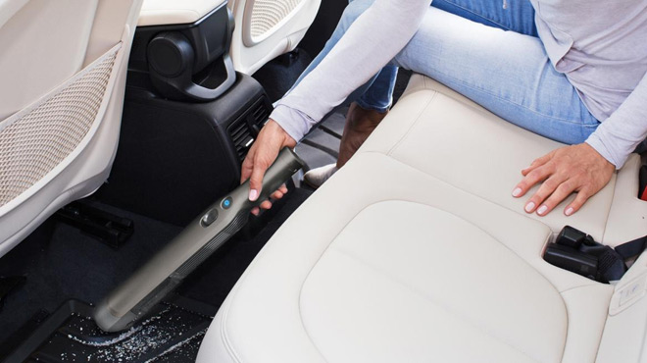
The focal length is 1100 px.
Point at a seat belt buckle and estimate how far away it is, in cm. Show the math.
Location: (572, 260)
Opposite edges: (546, 249), (601, 276)
Size in the image = √((601 - 546)² + (276 - 249)²) = 61 px
Physical size ≈ 8.9 cm
Distance from the camera = focal length × physical size / size in the image = 1100 × 8.9 / 61 = 160.5 cm
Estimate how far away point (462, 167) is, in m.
1.75
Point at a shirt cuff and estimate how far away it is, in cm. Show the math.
Location: (605, 150)
Opposite edges: (588, 136), (623, 164)
Size in the image = √((623 - 588)² + (164 - 136)²) = 45 px
Physical size ≈ 7.2 cm
Distance from the camera = focal length × physical size / size in the image = 1100 × 7.2 / 45 = 176.0 cm
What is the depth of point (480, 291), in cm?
152.6
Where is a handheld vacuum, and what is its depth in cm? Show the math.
Location: (188, 249)
Opposite edges: (100, 326), (296, 155)
Size in the image = √((296 - 100)² + (326 - 155)²) = 260 px
Physical size ≈ 43.8 cm
Distance from the camera = focal length × physical size / size in the image = 1100 × 43.8 / 260 = 185.3 cm
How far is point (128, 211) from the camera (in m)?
2.22
